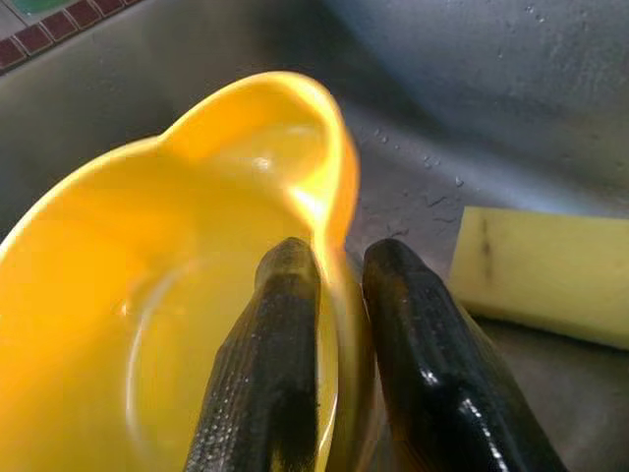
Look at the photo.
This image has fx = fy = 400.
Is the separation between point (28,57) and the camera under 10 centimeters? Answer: no
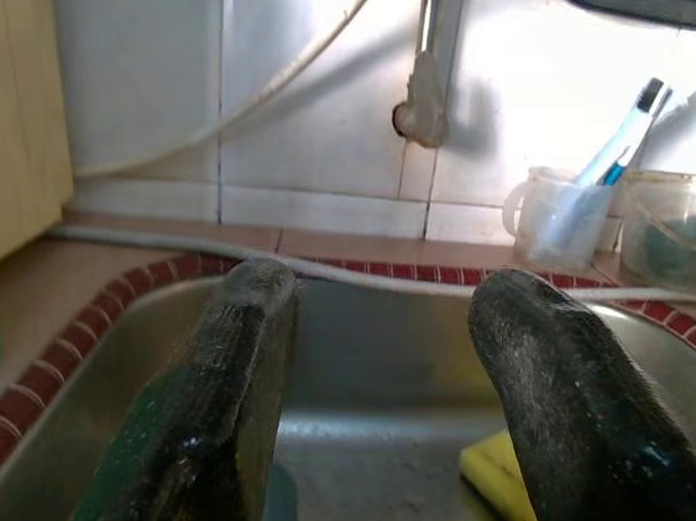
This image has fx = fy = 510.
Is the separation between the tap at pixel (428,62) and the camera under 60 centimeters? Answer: yes
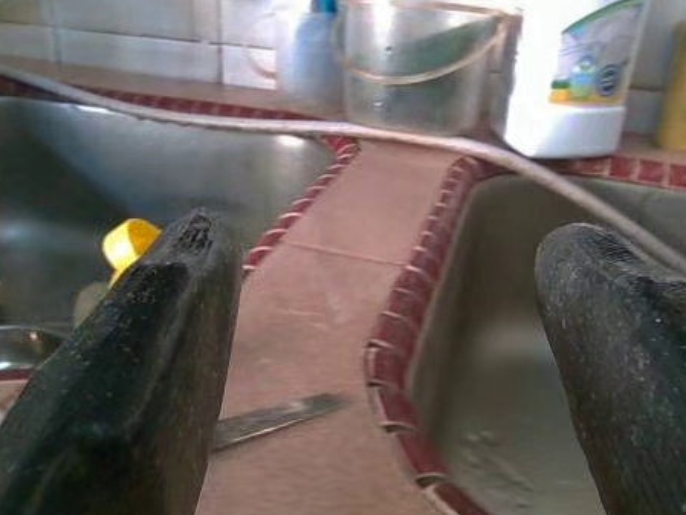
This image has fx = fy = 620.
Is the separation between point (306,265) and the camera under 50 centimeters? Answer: yes
